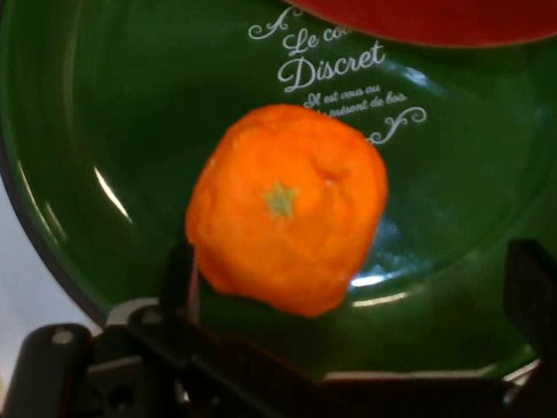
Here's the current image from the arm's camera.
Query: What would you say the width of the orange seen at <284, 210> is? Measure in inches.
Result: 2.1 inches
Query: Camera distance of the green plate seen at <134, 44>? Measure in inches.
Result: 10.0 inches
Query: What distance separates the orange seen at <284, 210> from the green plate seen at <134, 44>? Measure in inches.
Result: 3.8 inches
